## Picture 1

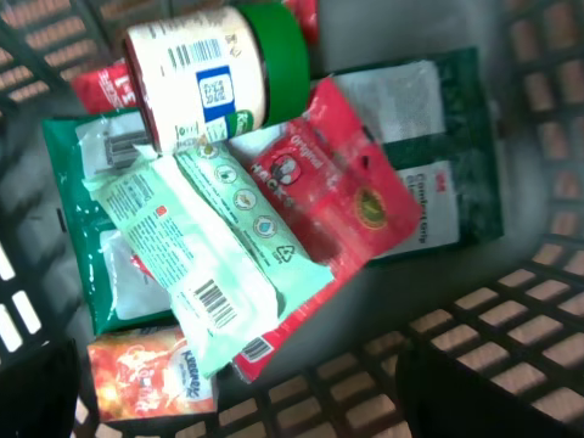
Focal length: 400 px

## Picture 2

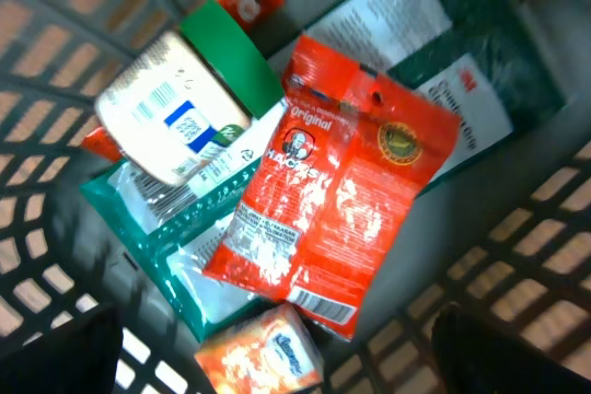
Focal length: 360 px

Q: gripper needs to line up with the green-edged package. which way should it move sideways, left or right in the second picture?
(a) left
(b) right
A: (a)
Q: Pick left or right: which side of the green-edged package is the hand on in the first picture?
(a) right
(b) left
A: (a)
